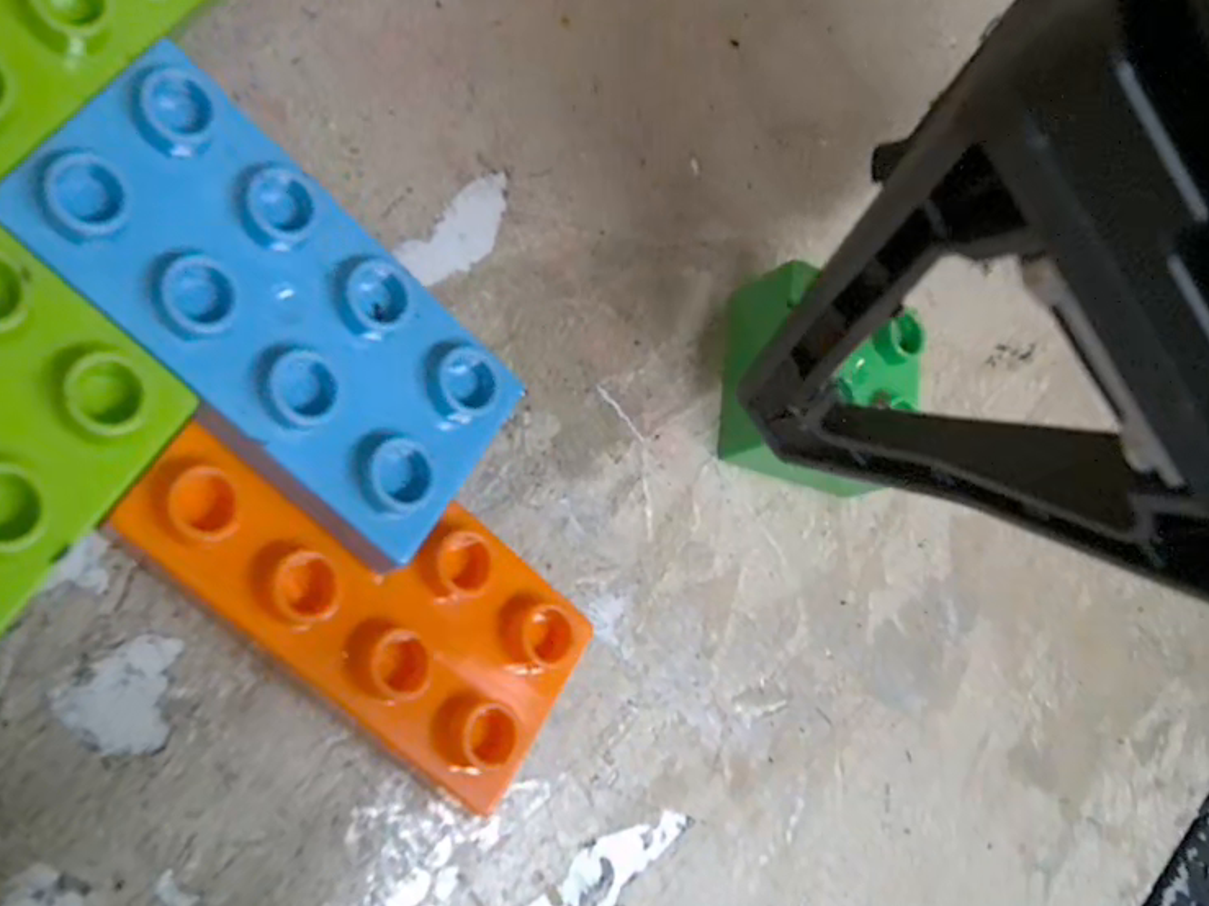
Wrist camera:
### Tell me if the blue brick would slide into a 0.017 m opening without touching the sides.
No.

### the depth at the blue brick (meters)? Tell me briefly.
The estimated depth of the blue brick from the camera is 0.137 m.

